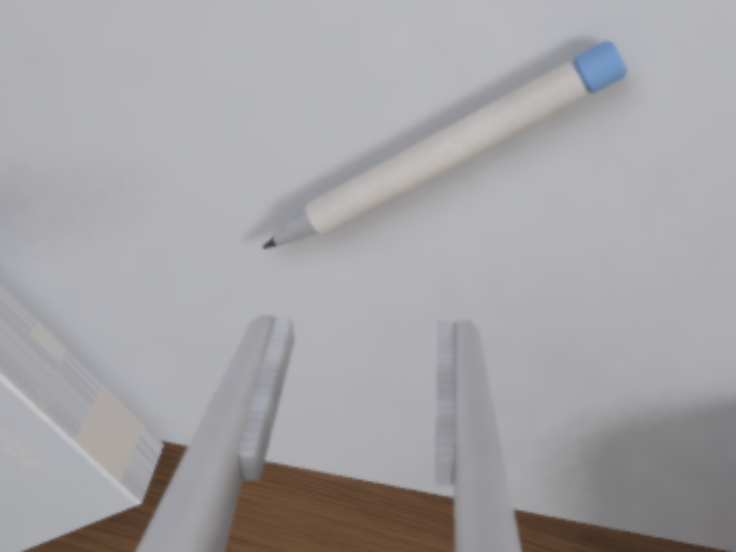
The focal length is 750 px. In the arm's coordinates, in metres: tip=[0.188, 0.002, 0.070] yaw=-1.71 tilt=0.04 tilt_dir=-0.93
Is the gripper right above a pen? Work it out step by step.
Pen: pixel (457, 144)
Going straight down, the gripper lands at: (382, 151)
Gap right in the image ≈ 0.016 m
Gap up in the image ≈ 0.006 m
Image right, in the arm's axes = (cos(yaw), sin(yaw)) = (cos(-1.71), sin(-1.71)) = (-0.139, -0.990)
Image up, in the arm's axes = (-sin(yaw), cos(yaw)) = (0.990, -0.139)
Move = gap right × image right + gap up × image up = 0.016 × (-0.139, -0.990) + 0.006 × (0.990, -0.139) = (0.004, -0.017) m
Target = tip + move = (0.188, 0.002) + (0.004, -0.017) = (0.192, -0.015) m
Distance to move = √(0.004² + (-0.017)²) = 0.017 m
Lined up (within 0.02 m)? 0.017 < 0.02, so yes
